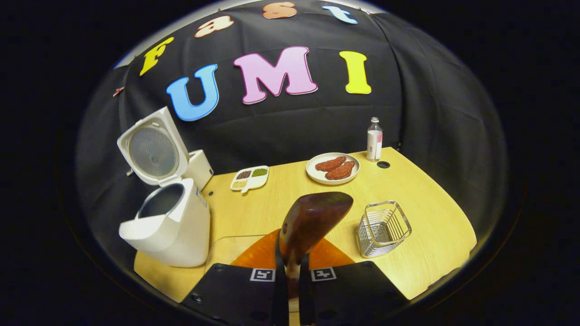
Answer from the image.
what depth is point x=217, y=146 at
71.4cm
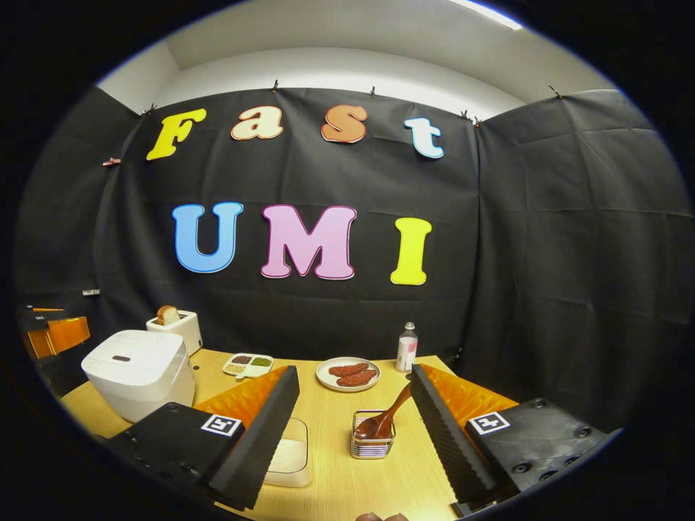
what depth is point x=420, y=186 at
96.0cm
